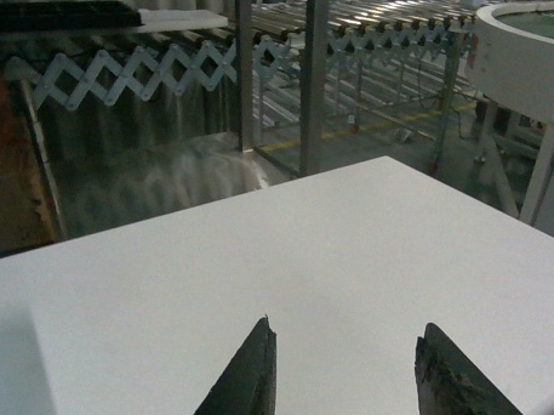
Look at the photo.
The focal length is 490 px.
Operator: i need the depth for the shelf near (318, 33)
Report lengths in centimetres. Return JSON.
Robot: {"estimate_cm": 109.7}
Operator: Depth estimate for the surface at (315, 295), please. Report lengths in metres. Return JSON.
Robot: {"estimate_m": 0.542}
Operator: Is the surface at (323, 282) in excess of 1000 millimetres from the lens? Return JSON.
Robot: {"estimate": false}
